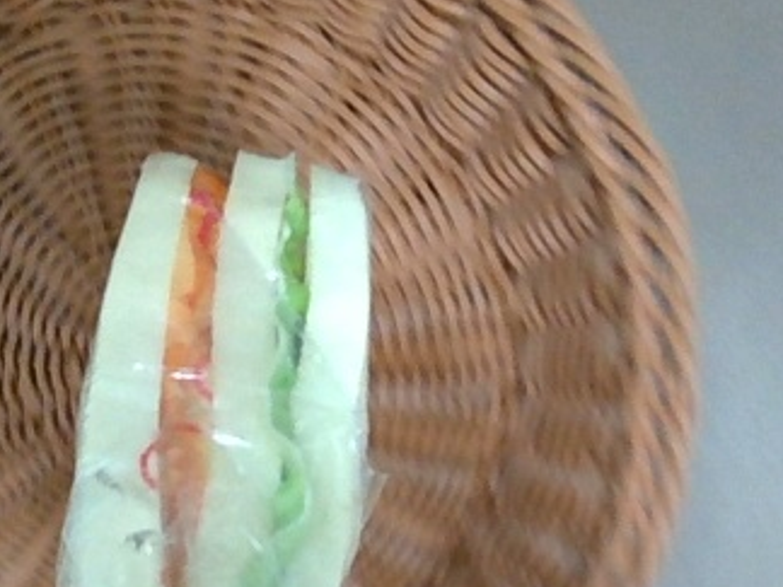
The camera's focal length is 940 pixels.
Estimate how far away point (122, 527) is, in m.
0.13
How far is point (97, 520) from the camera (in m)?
0.13
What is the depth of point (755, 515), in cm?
29.7
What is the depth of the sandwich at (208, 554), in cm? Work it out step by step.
Physical size ≈ 4.2 cm
Endpoints: (63, 533), (345, 574)
Size in pixels = √((345 − 63)² + (574 − 533)²) = 285 px
Distance from the camera = focal length × physical size ÷ size in pixels = 940 × 4.2 ÷ 285 = 13.9 cm
